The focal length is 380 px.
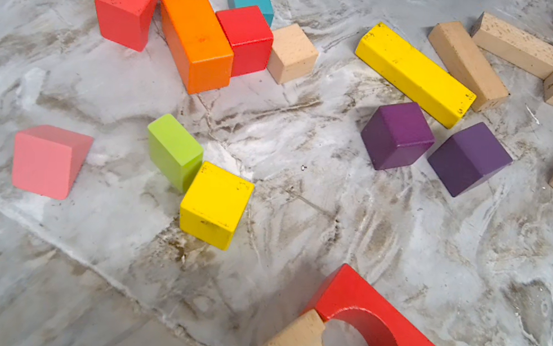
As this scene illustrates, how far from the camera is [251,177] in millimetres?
229

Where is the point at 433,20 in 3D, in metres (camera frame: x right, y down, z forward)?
(0.137, -0.125, 0.342)

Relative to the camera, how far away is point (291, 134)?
0.822ft

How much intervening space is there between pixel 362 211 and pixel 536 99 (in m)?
0.200

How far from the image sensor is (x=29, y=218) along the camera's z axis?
0.620ft

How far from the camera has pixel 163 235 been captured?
0.660ft

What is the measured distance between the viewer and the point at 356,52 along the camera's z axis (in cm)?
29.6

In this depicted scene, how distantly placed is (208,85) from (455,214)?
179 mm

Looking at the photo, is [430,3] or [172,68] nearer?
[172,68]

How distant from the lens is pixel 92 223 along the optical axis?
195 mm

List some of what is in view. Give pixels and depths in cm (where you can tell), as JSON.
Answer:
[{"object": "tan cube", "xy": [291, 52], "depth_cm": 25.7}, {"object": "teal cube", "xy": [250, 0]}, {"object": "orange bar", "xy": [196, 38], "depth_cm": 23.0}, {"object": "red cube", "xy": [245, 38], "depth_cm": 24.0}, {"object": "long yellow bar", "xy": [414, 74], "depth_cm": 28.2}]

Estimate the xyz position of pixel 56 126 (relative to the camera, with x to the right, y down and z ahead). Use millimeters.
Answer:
(-128, -25, 214)

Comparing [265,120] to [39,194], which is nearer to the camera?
[39,194]

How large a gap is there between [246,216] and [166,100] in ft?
0.290

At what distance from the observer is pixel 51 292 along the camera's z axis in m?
0.177

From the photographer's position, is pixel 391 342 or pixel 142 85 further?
pixel 142 85

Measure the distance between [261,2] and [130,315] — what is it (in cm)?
21.6

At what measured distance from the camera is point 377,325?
0.185 metres
